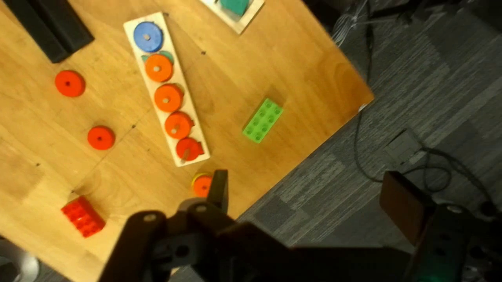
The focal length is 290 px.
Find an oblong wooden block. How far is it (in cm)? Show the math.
Pixel: (178, 76)
Opposite edges: (142, 17), (191, 163)
Span in pixels = sqrt((191 - 142)^2 + (163 - 17)^2) = 154 px
Physical span: about 21.2 cm
Distance from the camera = focal length * physical span / span in pixels = 290 * 21.2 / 154 = 39.9 cm
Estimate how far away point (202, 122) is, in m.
0.440
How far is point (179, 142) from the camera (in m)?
0.426
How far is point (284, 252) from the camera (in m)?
0.084
